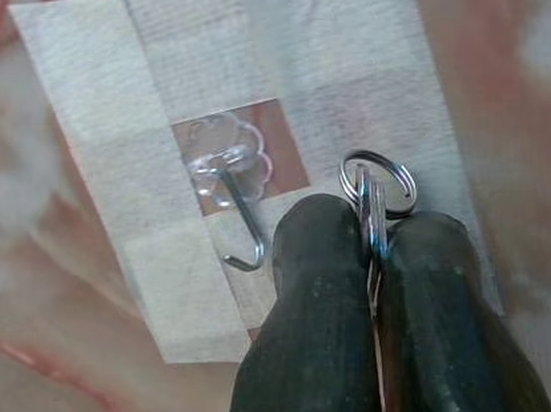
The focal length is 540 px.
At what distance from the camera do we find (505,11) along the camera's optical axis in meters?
0.088

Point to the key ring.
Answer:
(377, 181)

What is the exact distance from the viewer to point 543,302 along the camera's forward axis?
0.103 m

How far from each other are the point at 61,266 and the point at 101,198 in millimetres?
31

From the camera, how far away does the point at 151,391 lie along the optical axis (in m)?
0.166

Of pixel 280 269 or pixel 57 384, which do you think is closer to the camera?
pixel 280 269

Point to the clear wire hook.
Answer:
(245, 215)

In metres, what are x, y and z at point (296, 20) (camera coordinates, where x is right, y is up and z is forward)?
(0.004, 0.036, 0.103)

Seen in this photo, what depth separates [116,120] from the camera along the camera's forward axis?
0.129 metres

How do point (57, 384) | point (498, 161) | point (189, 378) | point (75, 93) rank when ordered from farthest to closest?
point (57, 384) → point (189, 378) → point (75, 93) → point (498, 161)

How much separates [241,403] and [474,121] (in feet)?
0.212

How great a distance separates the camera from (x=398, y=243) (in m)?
0.101

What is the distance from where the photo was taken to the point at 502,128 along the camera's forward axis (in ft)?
0.310

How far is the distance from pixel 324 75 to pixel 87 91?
0.193 ft

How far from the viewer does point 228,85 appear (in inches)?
4.50

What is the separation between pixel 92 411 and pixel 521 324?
0.464 ft

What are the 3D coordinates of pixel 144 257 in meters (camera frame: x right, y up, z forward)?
(-0.034, -0.013, 0.143)

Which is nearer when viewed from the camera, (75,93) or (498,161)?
(498,161)

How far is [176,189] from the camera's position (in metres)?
0.130
